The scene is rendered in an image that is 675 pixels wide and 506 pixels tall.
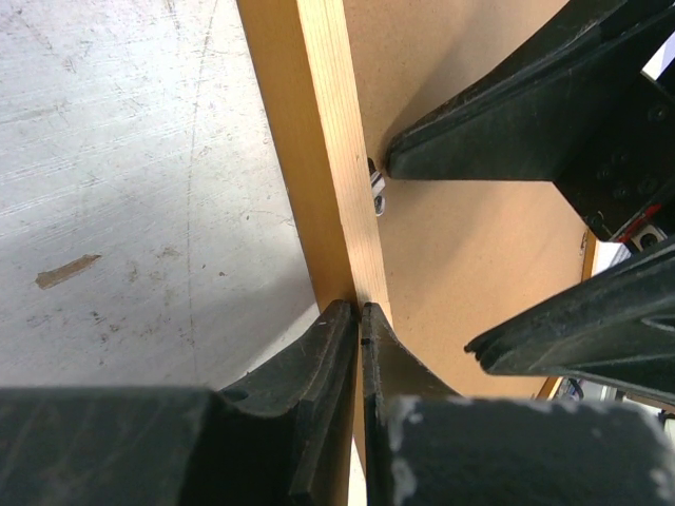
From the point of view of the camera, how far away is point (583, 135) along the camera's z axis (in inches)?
6.29

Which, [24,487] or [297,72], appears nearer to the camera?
[24,487]

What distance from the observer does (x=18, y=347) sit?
0.095 m

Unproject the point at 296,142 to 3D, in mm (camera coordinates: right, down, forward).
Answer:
(-11, -29, 123)

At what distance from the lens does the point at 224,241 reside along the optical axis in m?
0.125

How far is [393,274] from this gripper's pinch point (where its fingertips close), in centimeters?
3.4

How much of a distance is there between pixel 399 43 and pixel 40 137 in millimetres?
108

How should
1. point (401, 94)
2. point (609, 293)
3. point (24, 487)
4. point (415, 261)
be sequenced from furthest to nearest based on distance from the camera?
point (415, 261)
point (401, 94)
point (609, 293)
point (24, 487)

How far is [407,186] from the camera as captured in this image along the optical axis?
0.559 ft

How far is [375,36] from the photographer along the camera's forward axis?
141 mm

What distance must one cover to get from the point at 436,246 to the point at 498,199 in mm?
58

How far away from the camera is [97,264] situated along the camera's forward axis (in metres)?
0.102

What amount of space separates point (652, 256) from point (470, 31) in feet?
0.405

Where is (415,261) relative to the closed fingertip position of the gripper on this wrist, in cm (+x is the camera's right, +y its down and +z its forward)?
(2.6, -1.5, 3.8)

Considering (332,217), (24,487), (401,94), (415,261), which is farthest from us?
(415,261)

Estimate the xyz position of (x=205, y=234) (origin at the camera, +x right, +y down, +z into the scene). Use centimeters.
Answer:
(-3.4, -0.5, 12.1)

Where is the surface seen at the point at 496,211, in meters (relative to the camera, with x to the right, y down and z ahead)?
(0.083, -0.022, 0.233)

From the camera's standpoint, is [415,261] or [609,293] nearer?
[609,293]

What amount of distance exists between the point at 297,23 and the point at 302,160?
1.35 inches

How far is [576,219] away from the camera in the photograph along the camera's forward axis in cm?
34.7

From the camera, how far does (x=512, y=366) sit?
0.103 metres

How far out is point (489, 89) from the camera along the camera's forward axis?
0.447 feet

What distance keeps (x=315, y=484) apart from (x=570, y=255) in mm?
347

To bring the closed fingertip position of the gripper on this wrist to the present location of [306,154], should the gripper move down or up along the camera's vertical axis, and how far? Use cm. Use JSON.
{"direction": "up", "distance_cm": 4.5}

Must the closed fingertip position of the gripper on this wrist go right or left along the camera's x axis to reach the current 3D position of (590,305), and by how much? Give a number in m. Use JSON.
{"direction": "right", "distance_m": 0.049}

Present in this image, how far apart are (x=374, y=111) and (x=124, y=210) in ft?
0.271

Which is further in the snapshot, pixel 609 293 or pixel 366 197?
pixel 366 197
